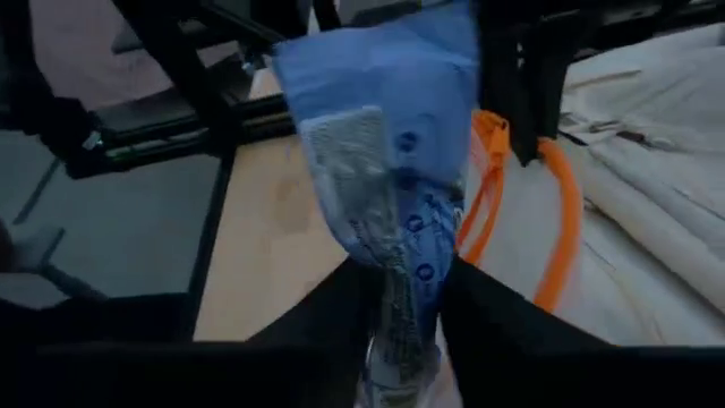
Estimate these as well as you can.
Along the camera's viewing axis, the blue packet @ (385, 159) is 3 inches out.
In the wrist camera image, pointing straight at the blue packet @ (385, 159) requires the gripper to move up.
